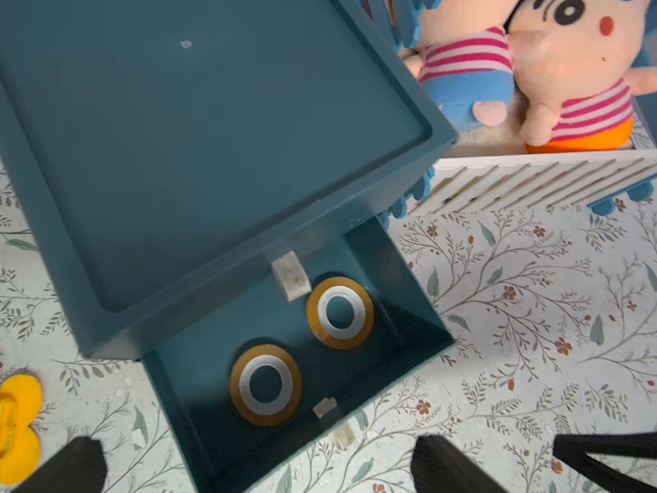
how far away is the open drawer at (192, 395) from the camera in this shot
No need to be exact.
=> 10 inches
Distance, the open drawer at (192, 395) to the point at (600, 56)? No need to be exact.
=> 18 inches
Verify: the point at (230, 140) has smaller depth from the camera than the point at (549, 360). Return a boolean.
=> True
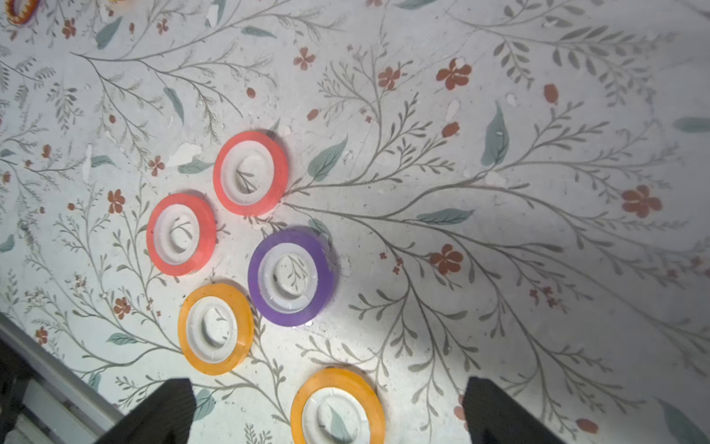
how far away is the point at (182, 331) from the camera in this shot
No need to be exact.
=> 7 inches
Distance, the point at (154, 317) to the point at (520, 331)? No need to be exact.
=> 9 inches
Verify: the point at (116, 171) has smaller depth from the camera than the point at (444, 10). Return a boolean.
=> False
